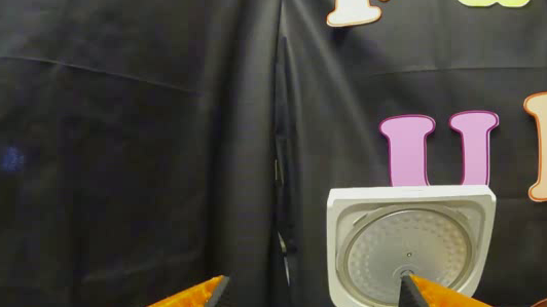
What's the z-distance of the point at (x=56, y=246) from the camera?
Close to 15.1 inches.
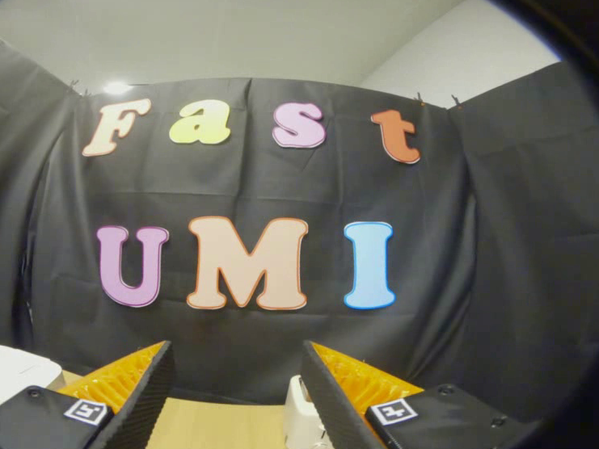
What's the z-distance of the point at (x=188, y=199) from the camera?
Close to 28.8 inches.
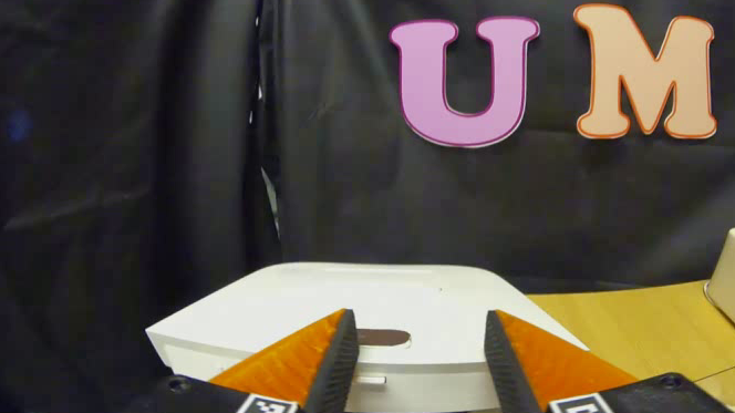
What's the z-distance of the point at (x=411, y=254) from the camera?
Close to 28.6 inches.
